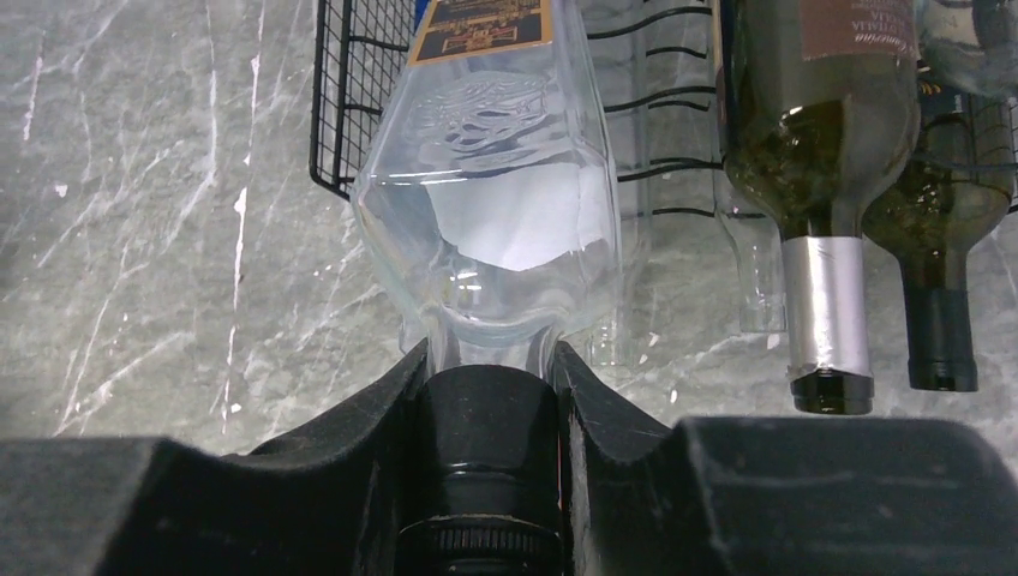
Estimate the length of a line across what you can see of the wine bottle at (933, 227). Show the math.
Real size ~ 15.1 cm
Edge pixels: (908, 370), (958, 90)
Size in the image = sqrt((958 - 908)**2 + (370 - 90)**2) = 284 px
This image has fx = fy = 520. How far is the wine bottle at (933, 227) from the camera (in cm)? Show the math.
Depth = focal length * real size / size in the image = 520 * 15.1 / 284 = 27.6 cm
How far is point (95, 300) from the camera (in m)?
0.433
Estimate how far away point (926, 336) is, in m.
0.282
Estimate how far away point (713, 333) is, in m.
0.353
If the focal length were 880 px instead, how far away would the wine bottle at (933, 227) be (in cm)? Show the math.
Depth = focal length * real size / size in the image = 880 * 15.1 / 284 = 46.8 cm
